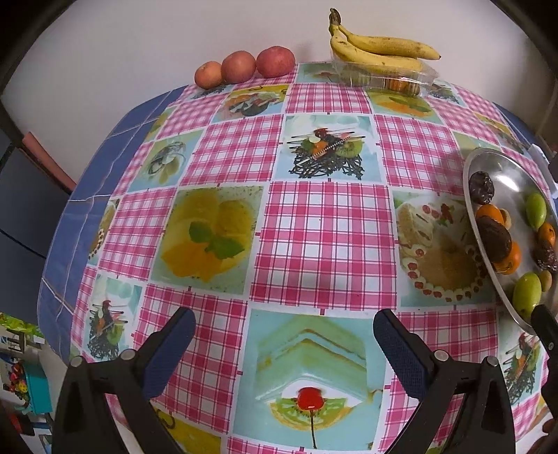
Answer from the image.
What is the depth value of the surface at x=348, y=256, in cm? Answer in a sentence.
Looking through the camera, the surface at x=348, y=256 is about 17.6cm away.
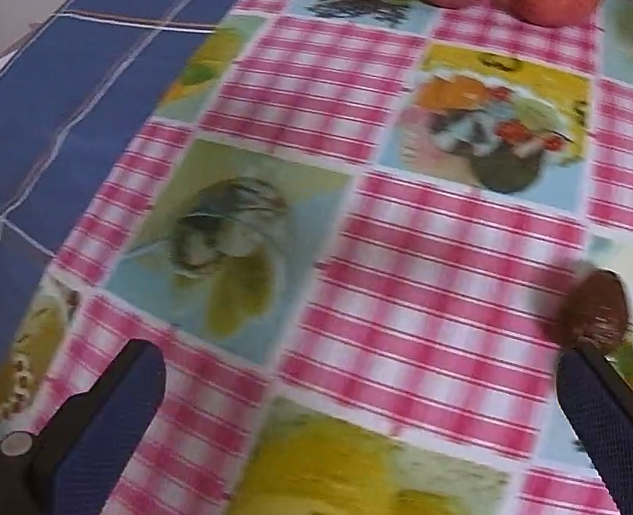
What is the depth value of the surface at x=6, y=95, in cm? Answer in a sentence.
Looking through the camera, the surface at x=6, y=95 is about 39.5cm away.
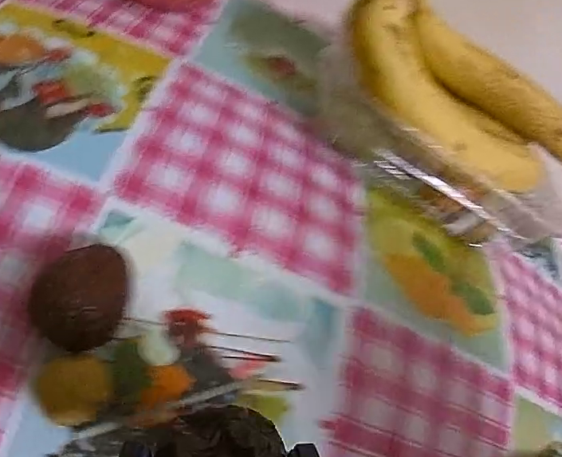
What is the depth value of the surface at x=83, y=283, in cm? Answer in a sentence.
Looking through the camera, the surface at x=83, y=283 is about 15.3cm away.
